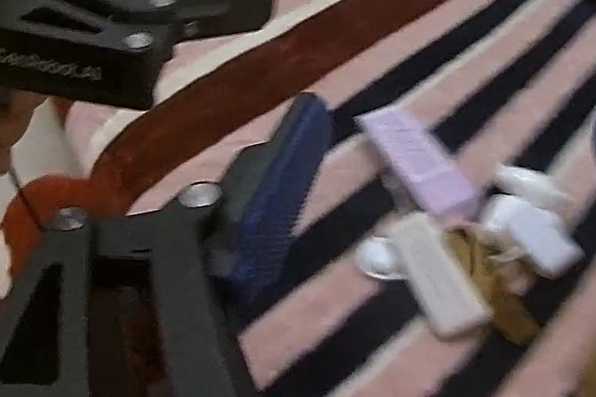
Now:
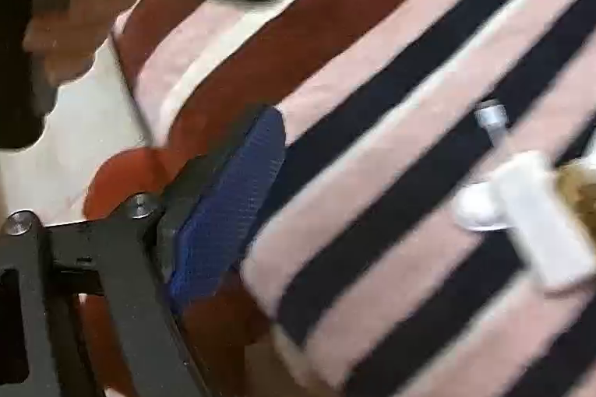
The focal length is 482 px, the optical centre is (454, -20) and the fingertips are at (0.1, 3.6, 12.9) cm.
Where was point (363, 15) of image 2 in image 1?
[286, 84]
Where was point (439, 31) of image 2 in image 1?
[353, 105]
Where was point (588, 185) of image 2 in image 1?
[480, 245]
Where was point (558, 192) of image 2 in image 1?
[453, 249]
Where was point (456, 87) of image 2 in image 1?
[365, 156]
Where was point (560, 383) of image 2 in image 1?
out of view
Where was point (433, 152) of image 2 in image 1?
[340, 209]
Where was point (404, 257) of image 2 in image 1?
[310, 297]
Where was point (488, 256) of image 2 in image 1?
[387, 301]
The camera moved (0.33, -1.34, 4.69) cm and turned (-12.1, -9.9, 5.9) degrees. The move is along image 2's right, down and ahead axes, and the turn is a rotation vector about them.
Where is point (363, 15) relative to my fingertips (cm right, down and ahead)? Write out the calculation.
Same point in image 1: (286, 84)
Lens distortion: too large to triangulate
Depth by eye ≈ 37.7 cm
Right of the camera = (x - centre x) · depth / focal length = (363 - 454) · 37.7 / 482 = -7.1 cm
Down from the camera = (y - centre y) · depth / focal length = (15 - (-20)) · 37.7 / 482 = 2.7 cm
From the fingertips = (right, down, depth) - fingertips = (-7.1, 2.7, 37.7) - (0.1, 3.6, 12.9) = (-7.2, -0.9, 24.8) cm
Would the fingertips close on that exact spot? no
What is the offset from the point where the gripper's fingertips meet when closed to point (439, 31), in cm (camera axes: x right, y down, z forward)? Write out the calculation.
Same point in image 1: (353, 105)
Lens distortion: too large to triangulate
Depth by eye ≈ 36.3 cm
Right of the camera = (x - centre x) · depth / focal length = (439 - 454) · 36.3 / 482 = -1.1 cm
Down from the camera = (y - centre y) · depth / focal length = (31 - (-20)) · 36.3 / 482 = 3.8 cm
From the fingertips = (right, down, depth) - fingertips = (-1.1, 3.8, 36.3) - (0.1, 3.6, 12.9) = (-1.2, 0.2, 23.4) cm
Would the fingertips close on that exact spot? no
